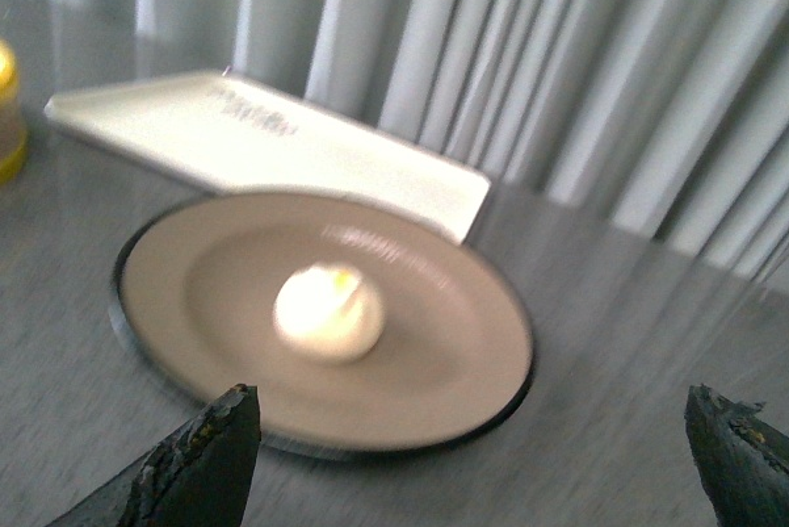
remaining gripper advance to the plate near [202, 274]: 6.8 in.
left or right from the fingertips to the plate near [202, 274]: Left.
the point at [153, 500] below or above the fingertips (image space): Below.
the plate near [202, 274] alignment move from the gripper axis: Left by 5.0 in, then down by 2.7 in.
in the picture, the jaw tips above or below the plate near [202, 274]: Below.
